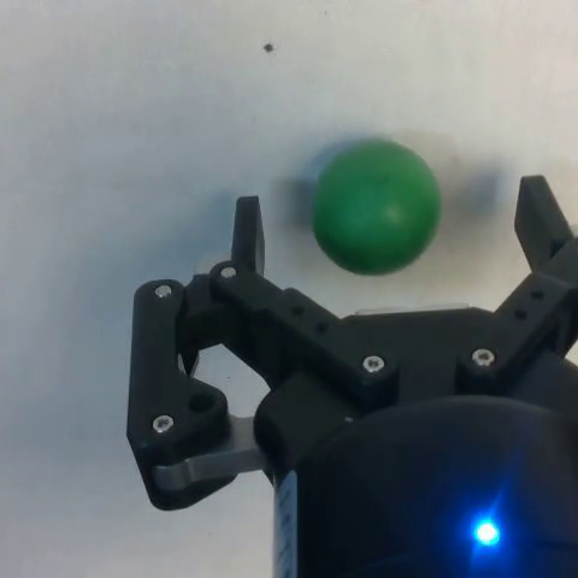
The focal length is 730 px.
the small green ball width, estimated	1.7 in.
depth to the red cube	Red cube not found.
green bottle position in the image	Green bottle not visible.
